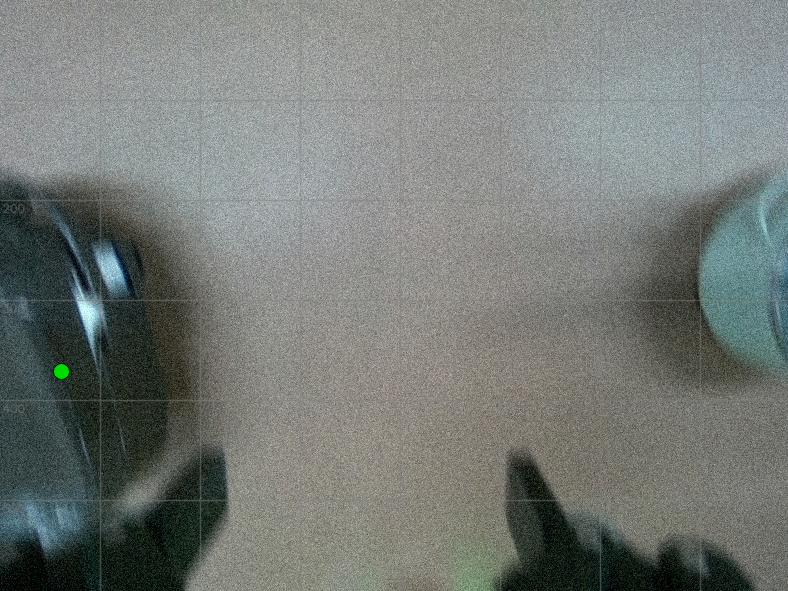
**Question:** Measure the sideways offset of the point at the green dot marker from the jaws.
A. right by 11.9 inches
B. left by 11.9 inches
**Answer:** B. left by 11.9 inches

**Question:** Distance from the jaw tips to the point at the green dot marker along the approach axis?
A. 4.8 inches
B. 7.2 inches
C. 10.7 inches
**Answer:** C. 10.7 inches

